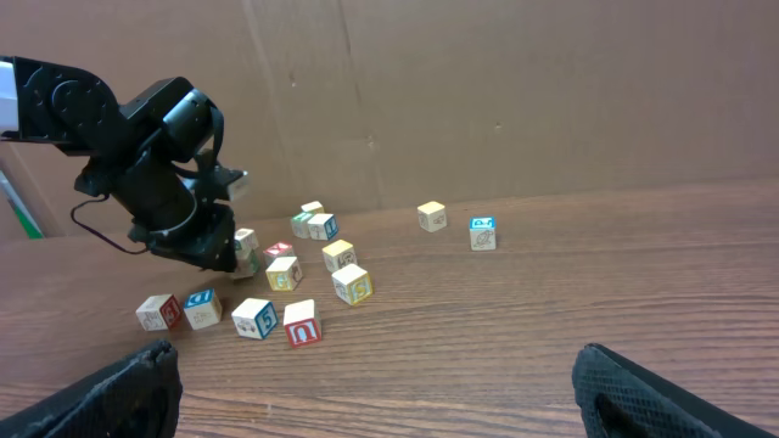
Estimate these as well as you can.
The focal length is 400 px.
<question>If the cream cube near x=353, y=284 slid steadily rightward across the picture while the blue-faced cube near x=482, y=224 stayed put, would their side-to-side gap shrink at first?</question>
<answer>yes</answer>
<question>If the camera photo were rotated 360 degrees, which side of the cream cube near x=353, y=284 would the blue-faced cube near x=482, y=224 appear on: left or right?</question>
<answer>right</answer>
